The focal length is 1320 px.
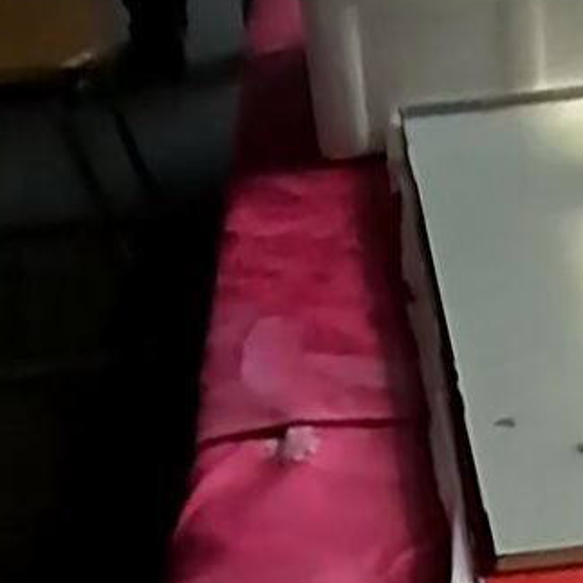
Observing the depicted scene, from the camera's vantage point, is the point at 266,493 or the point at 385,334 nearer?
the point at 266,493

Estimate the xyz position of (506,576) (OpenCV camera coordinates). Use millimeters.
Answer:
(82, 109, 496)

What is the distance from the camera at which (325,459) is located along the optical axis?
62.1 cm

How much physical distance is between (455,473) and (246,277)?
27.8 centimetres

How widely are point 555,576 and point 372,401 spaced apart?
0.18 metres

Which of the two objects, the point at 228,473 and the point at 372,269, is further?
the point at 372,269

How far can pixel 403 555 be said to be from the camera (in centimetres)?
55.4

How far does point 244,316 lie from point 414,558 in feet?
0.82

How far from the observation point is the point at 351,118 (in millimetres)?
875

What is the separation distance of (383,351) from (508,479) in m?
0.13

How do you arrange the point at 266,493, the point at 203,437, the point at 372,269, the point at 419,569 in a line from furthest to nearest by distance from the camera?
the point at 372,269
the point at 203,437
the point at 266,493
the point at 419,569

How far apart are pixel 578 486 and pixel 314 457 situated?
0.431 ft

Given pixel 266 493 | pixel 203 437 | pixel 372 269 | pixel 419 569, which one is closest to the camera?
pixel 419 569

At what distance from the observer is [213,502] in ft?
2.01

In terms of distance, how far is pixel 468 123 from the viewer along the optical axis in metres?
0.84

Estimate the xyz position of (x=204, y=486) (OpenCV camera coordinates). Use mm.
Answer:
(-41, 92, 621)

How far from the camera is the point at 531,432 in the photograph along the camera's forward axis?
57.3 centimetres

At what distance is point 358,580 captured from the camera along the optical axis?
549 millimetres

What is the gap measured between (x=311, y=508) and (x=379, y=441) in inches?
2.15

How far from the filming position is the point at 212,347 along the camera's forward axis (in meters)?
0.73

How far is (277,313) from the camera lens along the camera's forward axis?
2.503 ft

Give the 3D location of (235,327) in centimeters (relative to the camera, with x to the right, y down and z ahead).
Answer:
(-3.2, 2.1, 76.6)
